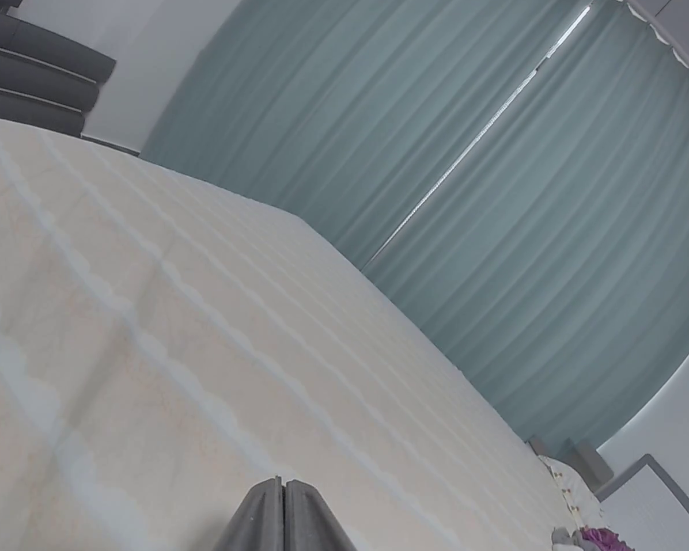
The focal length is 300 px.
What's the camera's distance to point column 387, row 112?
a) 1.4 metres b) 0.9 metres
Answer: a
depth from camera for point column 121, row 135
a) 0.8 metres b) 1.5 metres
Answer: b
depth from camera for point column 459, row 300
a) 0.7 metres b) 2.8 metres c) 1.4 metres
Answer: c
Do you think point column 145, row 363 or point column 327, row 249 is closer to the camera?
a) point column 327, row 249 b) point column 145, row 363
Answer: b
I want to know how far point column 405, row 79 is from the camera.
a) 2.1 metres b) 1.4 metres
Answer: b
